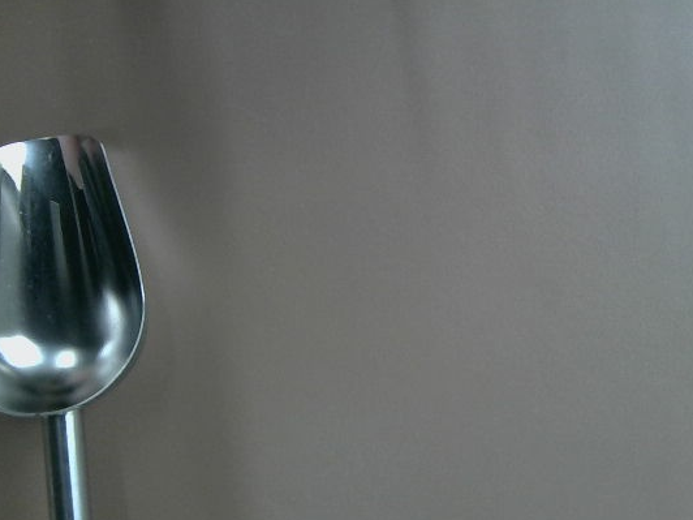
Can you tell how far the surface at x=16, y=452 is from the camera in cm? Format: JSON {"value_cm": 34.5}
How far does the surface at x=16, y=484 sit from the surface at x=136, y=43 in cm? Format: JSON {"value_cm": 25.6}
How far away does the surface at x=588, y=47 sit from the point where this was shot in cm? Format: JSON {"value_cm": 34.7}
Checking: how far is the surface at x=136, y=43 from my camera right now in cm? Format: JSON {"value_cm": 34.2}
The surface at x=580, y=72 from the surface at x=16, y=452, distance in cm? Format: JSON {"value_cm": 38.9}
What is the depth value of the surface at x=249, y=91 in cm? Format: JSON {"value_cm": 34.4}
